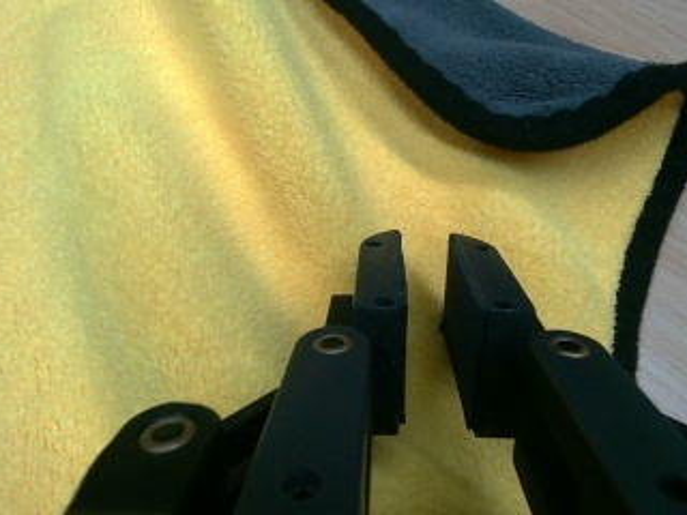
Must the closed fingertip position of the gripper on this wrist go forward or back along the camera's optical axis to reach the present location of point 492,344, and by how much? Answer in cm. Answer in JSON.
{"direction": "back", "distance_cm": 3.9}

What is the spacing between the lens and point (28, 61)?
0.139m

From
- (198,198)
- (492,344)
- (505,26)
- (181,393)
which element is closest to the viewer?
(492,344)

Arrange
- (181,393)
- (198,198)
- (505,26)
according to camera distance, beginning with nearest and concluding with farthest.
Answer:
(181,393) < (198,198) < (505,26)

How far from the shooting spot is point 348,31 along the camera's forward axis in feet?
0.533

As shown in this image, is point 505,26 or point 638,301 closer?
point 638,301

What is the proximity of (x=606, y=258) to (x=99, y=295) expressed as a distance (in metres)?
0.119

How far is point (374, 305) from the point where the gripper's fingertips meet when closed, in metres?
0.040

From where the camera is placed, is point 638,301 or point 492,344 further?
point 638,301

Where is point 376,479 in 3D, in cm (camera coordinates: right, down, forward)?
(0.6, 4.1, 8.5)

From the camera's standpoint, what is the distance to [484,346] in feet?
0.236

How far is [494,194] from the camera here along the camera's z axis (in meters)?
0.116

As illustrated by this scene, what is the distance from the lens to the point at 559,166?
12.8 cm

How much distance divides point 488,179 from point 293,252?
0.182 feet

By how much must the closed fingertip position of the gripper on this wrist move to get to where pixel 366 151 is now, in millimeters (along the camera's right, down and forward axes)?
(-13, -35, 16)

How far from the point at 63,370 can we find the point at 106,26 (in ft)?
0.346

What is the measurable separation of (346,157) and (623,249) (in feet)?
0.259

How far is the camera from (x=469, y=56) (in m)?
0.144

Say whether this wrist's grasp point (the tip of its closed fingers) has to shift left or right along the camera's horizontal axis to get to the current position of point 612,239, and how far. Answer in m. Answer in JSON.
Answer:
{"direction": "right", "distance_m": 0.050}

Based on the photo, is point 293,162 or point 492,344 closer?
point 492,344

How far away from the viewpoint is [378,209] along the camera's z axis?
0.373 feet

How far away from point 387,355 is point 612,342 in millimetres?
60

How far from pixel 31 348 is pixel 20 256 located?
0.025m

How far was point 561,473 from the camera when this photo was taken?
5.8cm

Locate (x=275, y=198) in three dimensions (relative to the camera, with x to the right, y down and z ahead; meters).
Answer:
(-0.016, -0.014, 0.114)

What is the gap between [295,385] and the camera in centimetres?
6.1

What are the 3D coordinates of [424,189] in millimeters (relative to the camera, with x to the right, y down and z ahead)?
(21, -17, 119)
